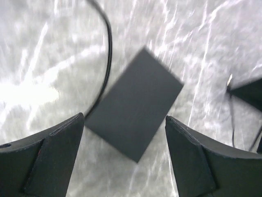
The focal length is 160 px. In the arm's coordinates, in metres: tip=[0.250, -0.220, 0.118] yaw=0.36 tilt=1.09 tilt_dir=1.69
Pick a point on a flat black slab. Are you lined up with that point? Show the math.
Flat black slab: at (135, 104)
Spot straight below the gripper: (102, 120)
Gap right in the picture ≈ 0.050 m
Gap up in the picture ≈ 0.024 m
Picture right, in the arm's axes = (cos(yaw), sin(yaw)) = (cos(0.36), sin(0.36)) = (0.936, 0.352)
Picture up, in the arm's axes = (-sin(yaw), cos(yaw)) = (-0.352, 0.936)
Move = gap right × picture right + gap up × picture up = 0.050 × (0.936, 0.352) + 0.024 × (-0.352, 0.936) = (0.038, 0.040) m
Goal = tip + move = (0.250, -0.220) + (0.038, 0.040) = (0.288, -0.180) m
Distance to move = √(0.038² + 0.040²) = 0.055 m
Lined up (within 0.02 m)? 0.055 ≥ 0.02, so no
